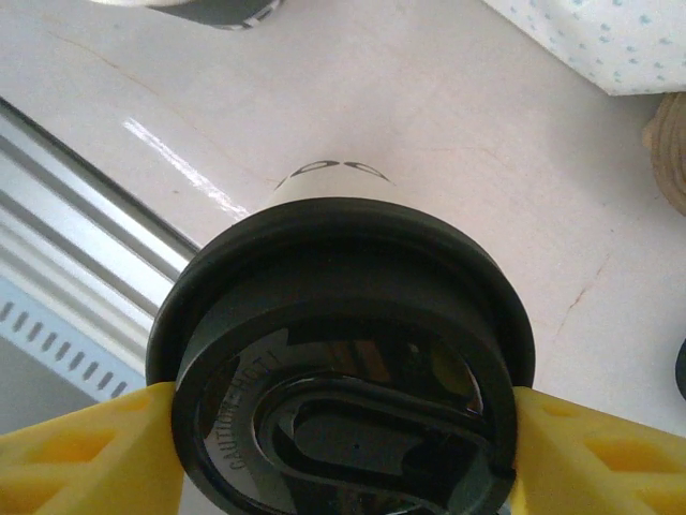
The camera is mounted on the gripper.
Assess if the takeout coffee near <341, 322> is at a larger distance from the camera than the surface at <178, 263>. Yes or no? No.
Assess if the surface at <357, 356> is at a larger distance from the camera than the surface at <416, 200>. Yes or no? No.
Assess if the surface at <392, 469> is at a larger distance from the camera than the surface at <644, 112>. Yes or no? No.
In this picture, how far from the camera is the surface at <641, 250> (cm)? Approx. 23.5 centimeters.
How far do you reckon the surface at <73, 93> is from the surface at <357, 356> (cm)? Approx. 23.8 centimeters.
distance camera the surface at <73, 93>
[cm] Approx. 22.8 centimeters.
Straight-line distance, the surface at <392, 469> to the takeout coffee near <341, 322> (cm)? Approx. 3.7 centimeters.
